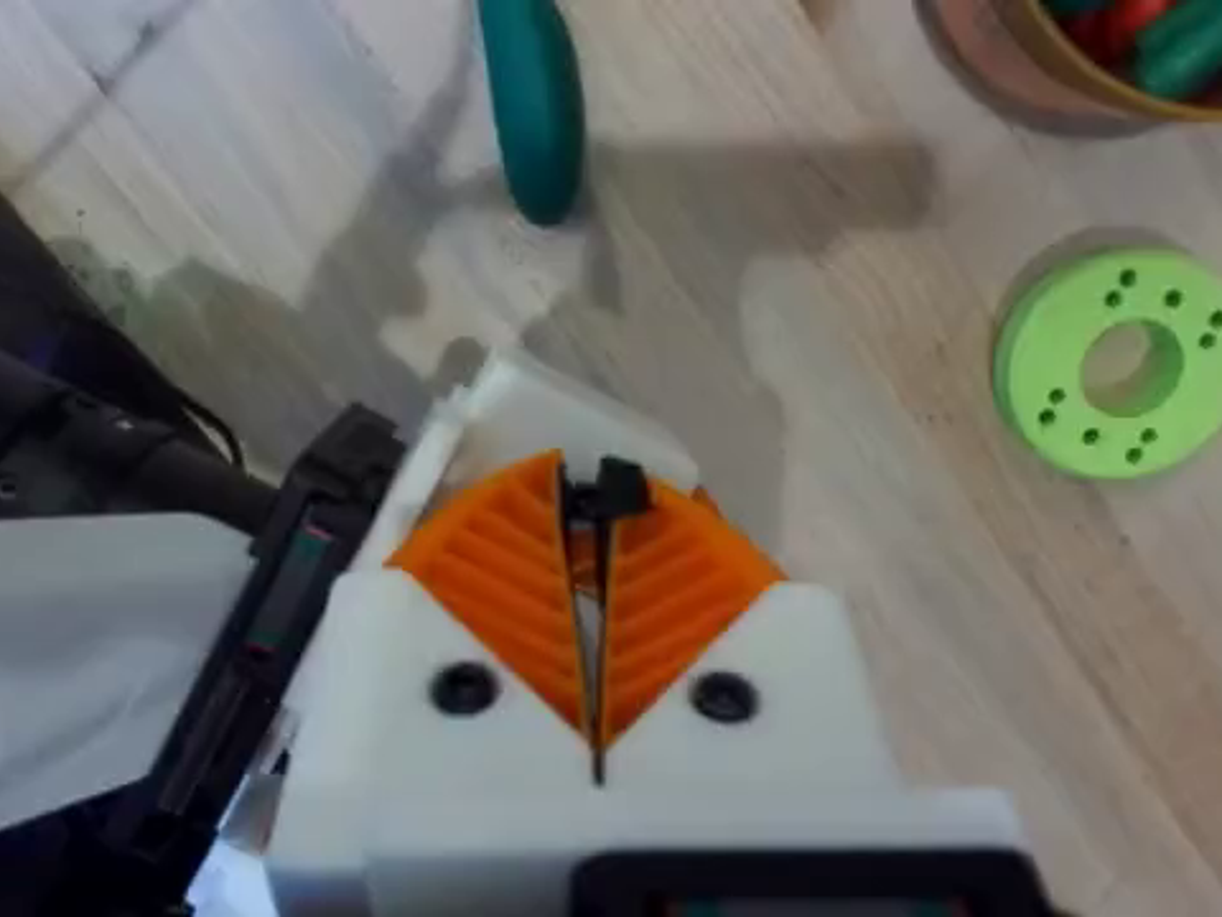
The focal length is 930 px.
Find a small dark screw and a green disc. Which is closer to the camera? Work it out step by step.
Small dark screw: pixel (721, 696), depth ≈ 13.7 cm
Green disc: pixel (1116, 434), depth ≈ 35.5 cm
Compare the depths: 13.7 < 35.5
Answer: small dark screw
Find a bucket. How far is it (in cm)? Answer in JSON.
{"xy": [1027, 67], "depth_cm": 28.1}
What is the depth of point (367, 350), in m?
0.38
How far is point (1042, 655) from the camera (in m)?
0.40
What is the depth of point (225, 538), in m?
0.20
